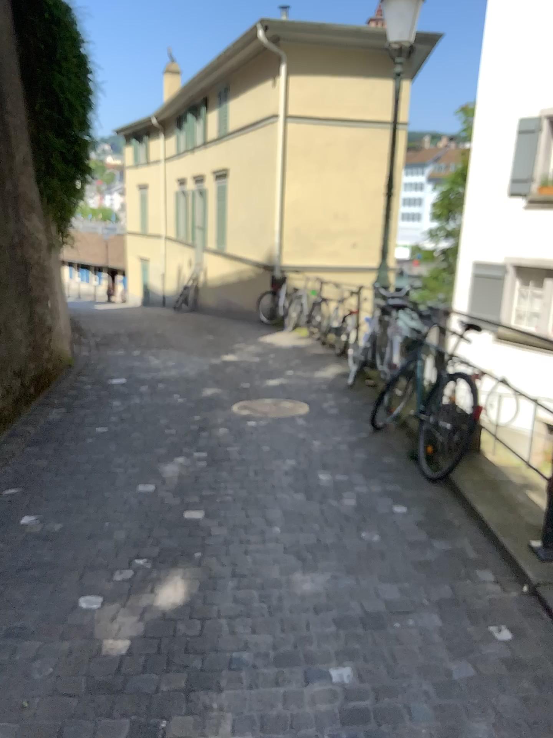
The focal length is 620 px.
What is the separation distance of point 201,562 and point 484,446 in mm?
2286

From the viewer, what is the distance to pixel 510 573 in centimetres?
272

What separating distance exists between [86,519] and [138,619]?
1043 millimetres

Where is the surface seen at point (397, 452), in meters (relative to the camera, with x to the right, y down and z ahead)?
(0.85, 0.61, 4.44)

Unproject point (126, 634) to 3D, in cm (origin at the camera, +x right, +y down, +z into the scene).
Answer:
(-56, 99, 230)

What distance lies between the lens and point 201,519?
3309 mm

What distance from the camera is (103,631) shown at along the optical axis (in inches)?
91.4

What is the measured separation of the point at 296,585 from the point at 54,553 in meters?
1.17

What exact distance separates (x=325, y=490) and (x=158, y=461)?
121 cm

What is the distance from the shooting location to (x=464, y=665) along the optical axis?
212cm

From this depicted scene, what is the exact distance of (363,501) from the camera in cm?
354

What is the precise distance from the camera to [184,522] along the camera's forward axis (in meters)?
3.27

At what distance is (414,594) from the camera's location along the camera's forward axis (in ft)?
8.40

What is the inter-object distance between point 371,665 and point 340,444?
8.40 feet

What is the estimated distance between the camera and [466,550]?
9.61 ft

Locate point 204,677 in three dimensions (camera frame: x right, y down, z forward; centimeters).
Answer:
(-24, 103, 207)

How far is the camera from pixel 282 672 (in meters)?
2.10
